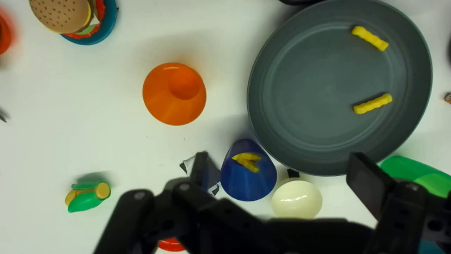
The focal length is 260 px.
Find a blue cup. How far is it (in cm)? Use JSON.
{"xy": [248, 185], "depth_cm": 37.4}
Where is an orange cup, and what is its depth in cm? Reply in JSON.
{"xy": [174, 92], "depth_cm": 39.1}
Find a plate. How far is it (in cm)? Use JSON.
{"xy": [321, 71], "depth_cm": 37.7}
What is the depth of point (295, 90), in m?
0.386
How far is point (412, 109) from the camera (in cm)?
37.6
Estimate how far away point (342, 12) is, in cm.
34.0
